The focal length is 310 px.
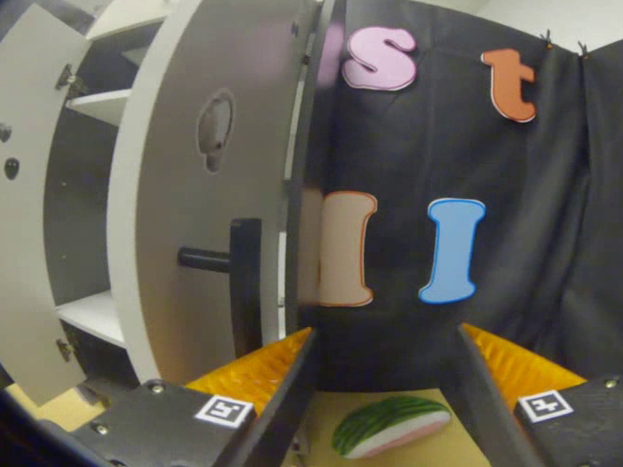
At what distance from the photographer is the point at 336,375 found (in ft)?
2.620

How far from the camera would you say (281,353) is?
128 mm

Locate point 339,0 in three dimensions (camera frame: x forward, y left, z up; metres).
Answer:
(0.345, -0.016, 0.422)

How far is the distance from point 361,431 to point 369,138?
2.521ft

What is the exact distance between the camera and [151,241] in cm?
11.7

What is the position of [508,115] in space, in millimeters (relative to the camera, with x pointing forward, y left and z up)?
(632, -530, 370)

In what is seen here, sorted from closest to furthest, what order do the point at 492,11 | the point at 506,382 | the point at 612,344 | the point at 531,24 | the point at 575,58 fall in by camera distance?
the point at 506,382
the point at 612,344
the point at 575,58
the point at 531,24
the point at 492,11

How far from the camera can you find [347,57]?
64.7 centimetres

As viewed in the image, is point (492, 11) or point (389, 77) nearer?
point (389, 77)

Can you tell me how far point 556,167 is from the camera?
0.622 meters

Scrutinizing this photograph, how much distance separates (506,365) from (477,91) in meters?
0.827

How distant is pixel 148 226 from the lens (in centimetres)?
11.4

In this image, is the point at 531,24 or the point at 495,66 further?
the point at 531,24

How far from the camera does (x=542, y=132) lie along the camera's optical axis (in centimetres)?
62.4

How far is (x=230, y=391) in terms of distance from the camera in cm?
9.3

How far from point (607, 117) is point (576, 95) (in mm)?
143

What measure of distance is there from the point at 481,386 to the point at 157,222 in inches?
5.87

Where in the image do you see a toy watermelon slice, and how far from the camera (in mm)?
[389, 425], 504 mm
